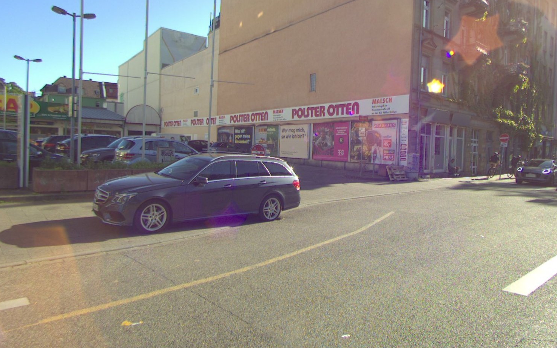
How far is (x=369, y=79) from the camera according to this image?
76.0 ft

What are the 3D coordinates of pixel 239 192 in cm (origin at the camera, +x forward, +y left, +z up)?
(835, 87, -40)

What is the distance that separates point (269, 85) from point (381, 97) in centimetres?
1242

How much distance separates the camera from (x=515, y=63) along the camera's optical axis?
29587mm

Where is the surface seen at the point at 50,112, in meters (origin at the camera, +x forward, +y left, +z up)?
(45.74, 28.13, 7.37)

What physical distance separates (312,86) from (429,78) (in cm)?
858

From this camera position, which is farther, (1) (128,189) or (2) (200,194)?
(2) (200,194)

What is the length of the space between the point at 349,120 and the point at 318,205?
14.2 m

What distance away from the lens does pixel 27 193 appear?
368 inches

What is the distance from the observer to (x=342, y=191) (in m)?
14.5

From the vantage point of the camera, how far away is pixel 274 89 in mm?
31607

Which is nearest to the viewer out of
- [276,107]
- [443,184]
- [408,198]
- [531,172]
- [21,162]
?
[21,162]

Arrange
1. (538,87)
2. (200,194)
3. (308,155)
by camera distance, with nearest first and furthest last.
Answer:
(200,194) → (308,155) → (538,87)

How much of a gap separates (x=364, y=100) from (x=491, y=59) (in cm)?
1182

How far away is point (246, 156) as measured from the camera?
28.7ft

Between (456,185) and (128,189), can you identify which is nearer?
(128,189)

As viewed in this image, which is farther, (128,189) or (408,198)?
(408,198)

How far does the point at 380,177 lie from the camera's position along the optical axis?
1936cm

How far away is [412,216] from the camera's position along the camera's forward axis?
947 cm

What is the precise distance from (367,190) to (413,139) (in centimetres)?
805

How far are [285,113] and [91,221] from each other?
23786 millimetres

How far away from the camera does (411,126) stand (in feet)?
68.7

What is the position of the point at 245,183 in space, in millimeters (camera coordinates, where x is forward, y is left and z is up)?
(8427, 736, -207)
